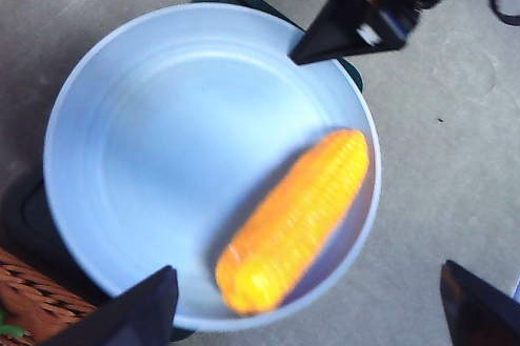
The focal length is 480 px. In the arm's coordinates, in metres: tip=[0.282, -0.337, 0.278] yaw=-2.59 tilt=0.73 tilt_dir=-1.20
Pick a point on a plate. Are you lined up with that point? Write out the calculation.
Plate: at (166, 150)
Going straight down, the gripper lands at: (265, 314)
Gap right in the image: about -0.071 m
Gap up in the image: about 0.111 m
Image right, in the arm's axes = (cos(yaw), sin(yaw)) = (cos(-2.59), sin(-2.59)) = (-0.852, -0.524)
Image up, in the arm's axes = (-sin(yaw), cos(yaw)) = (0.524, -0.852)
Move = gap right * image right + gap up * image up = -0.071 * (-0.852, -0.524) + 0.111 * (0.524, -0.852) = (0.119, -0.057) m
Goal = tip + move = (0.282, -0.337) + (0.119, -0.057) = (0.401, -0.394) m
Length of the move = sqrt(0.119^2 + (-0.057)^2) = 0.132 m
Lined up (within 0.02 m)? 0.132 >= 0.02, so no
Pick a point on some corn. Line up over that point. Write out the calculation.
Corn: at (294, 221)
Going straight down, the gripper lands at: (265, 314)
Gap right in the image: about 0.016 m
Gap up in the image: about 0.056 m
Image right, in the arm's axes = (cos(yaw), sin(yaw)) = (cos(-2.59), sin(-2.59)) = (-0.852, -0.524)
Image up, in the arm's axes = (-sin(yaw), cos(yaw)) = (0.524, -0.852)
Move = gap right * image right + gap up * image up = 0.016 * (-0.852, -0.524) + 0.056 * (0.524, -0.852) = (0.016, -0.056) m
Goal = tip + move = (0.282, -0.337) + (0.016, -0.056) = (0.298, -0.393) m
Length of the move = sqrt(0.016^2 + (-0.056)^2) = 0.058 m
Lined up already (within 0.02 m)? 0.058 >= 0.02, so no
